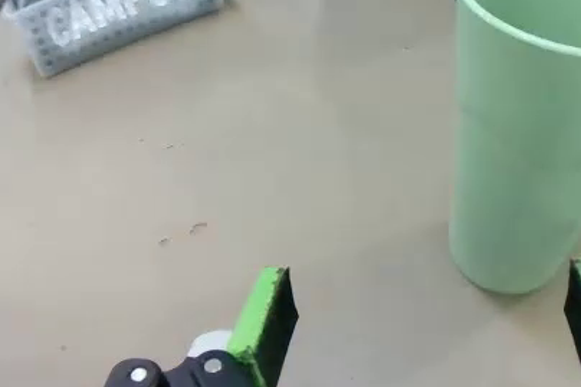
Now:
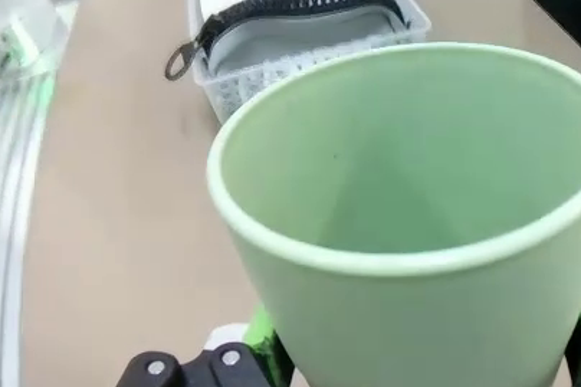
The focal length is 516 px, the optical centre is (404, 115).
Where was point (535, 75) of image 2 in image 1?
moved
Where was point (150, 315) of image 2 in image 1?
out of view
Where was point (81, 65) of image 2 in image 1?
out of view
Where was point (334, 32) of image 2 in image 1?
out of view
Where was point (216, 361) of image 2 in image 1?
on the gripper
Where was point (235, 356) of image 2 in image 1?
on the gripper
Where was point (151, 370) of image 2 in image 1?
on the gripper
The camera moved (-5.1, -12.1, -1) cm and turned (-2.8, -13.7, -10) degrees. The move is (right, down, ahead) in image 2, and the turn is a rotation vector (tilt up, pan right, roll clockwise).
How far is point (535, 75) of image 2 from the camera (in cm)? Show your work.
Same point in image 1: it moved, so can't triangulate
Estimated depth: about 11.4 cm
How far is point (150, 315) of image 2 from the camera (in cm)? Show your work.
Same point in image 1: out of view, so can't triangulate
Estimated depth: about 33.1 cm
